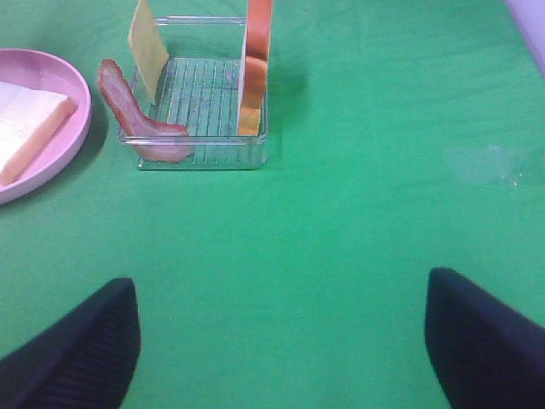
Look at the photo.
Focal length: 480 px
Operator: Which one is closer up, point (x=534, y=355) or point (x=258, y=273)?
Options: point (x=534, y=355) | point (x=258, y=273)
Robot: point (x=534, y=355)
Operator: Which one is closer up, point (x=533, y=140) or point (x=402, y=29)?
Options: point (x=402, y=29) | point (x=533, y=140)
Robot: point (x=533, y=140)
Operator: Distance of point (x=4, y=177) from the lens?
Options: 438 millimeters | 217 millimeters | 108 millimeters
Robot: 438 millimeters
Operator: What's the camera's distance to point (x=119, y=145)?
Options: 726 millimeters | 315 millimeters | 1102 millimeters | 478 millimeters
Robot: 478 millimeters
